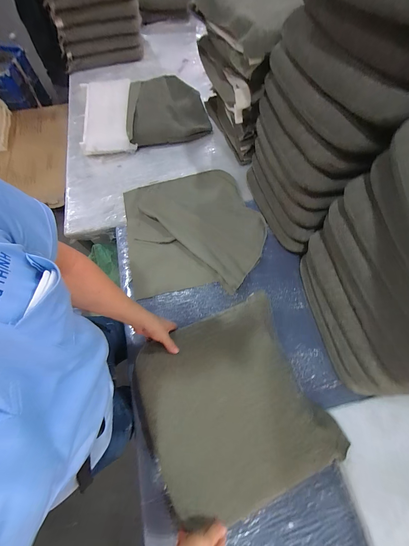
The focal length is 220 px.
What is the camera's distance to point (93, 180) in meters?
0.970

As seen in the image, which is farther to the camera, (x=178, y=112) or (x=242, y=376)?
(x=178, y=112)

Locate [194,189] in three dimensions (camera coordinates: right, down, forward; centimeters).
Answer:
(-4.0, -34.4, 91.6)

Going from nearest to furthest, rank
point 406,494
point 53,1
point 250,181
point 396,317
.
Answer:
point 396,317 → point 406,494 → point 250,181 → point 53,1

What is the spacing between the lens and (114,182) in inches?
37.26

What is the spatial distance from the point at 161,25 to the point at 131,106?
0.921 metres

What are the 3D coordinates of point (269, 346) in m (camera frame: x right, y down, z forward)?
(0.180, 0.206, 0.617)

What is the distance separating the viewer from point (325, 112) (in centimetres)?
46.6

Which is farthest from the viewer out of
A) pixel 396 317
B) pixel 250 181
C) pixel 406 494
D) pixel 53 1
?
pixel 53 1

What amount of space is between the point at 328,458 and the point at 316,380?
0.178 m

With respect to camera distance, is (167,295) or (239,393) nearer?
(239,393)

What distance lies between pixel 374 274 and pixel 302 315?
0.314 meters

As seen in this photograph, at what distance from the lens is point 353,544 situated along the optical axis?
514 millimetres

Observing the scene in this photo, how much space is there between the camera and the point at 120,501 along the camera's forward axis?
1038 millimetres

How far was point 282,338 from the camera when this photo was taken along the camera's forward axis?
68.8cm

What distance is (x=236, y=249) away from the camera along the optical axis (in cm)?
77.8

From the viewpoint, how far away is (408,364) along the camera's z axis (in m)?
0.424

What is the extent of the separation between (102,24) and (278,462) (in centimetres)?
207.9

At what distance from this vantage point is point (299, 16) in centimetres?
46.9

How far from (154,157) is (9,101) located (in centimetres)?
186.1

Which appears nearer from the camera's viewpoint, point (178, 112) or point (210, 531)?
point (210, 531)

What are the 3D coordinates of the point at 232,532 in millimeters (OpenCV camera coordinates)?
(66, 615, 526)

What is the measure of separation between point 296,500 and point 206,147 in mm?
1258
